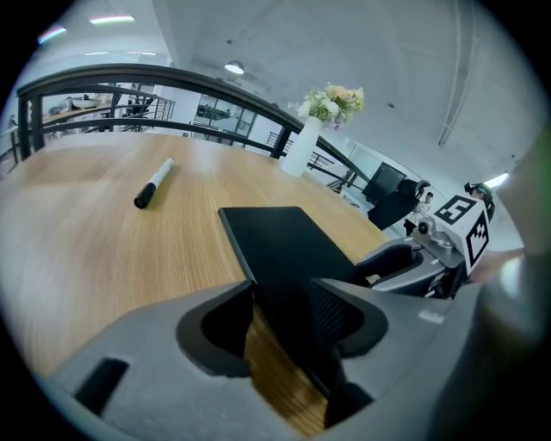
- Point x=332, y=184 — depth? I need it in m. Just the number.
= 4.10
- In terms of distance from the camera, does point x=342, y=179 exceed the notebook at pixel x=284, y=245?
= Yes.
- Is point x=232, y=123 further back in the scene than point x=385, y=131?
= Yes.
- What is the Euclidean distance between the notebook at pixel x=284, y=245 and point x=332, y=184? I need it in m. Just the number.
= 4.49
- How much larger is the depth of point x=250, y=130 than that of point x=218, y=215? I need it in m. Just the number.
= 5.38
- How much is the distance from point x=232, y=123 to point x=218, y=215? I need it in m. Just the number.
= 6.93
